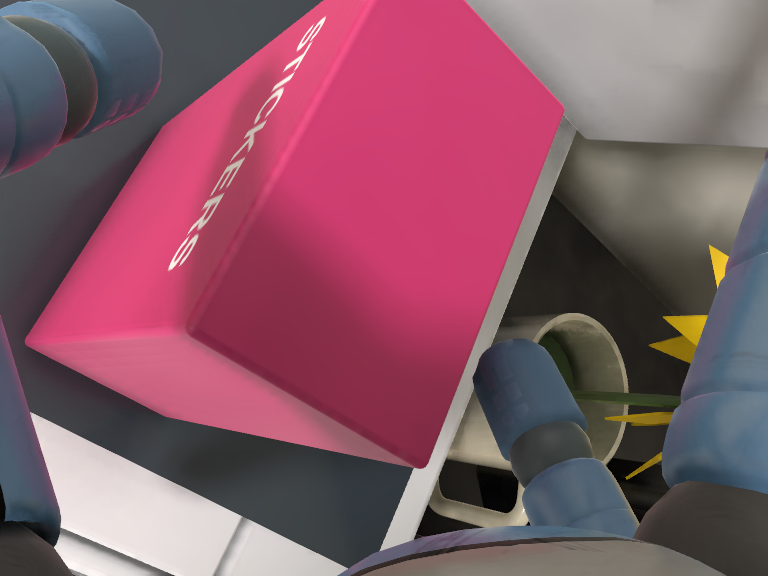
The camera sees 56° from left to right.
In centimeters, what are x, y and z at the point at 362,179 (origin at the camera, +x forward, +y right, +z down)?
(14.4, -0.4, -2.2)

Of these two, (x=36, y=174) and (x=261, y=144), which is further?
(x=36, y=174)

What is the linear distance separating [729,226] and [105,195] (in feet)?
1.667

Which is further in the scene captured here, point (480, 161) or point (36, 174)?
point (36, 174)

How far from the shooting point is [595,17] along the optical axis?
0.311 metres

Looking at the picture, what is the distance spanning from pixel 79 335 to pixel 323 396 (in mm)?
83

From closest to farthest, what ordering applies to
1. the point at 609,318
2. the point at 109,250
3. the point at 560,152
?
the point at 109,250 → the point at 560,152 → the point at 609,318

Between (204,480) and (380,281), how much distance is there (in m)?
0.174

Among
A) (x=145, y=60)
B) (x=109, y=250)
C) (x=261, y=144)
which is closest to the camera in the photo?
(x=145, y=60)

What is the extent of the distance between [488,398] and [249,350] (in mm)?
69

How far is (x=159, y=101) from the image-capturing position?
0.935 feet

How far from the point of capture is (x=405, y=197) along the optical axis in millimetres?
150

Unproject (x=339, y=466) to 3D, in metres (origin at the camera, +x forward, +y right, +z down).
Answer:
(0.320, -0.020, 0.080)

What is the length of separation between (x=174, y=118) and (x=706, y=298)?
23.18 inches

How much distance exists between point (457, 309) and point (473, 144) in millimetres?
38

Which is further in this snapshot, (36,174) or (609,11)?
(609,11)

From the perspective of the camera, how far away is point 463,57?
163mm

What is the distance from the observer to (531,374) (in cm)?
16.9

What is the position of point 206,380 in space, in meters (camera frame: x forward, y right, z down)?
(0.157, -0.039, 0.020)

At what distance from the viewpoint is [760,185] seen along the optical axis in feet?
0.221

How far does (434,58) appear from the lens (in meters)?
0.158

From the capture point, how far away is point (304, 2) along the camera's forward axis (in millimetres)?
328

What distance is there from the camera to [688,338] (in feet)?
0.862
